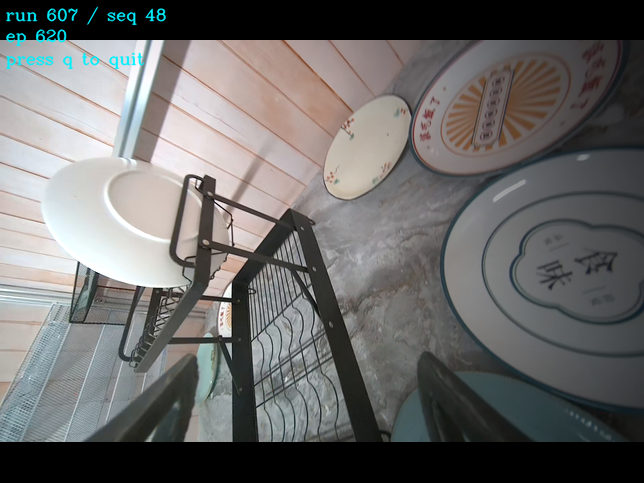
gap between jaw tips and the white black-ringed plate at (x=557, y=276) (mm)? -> 258 millimeters
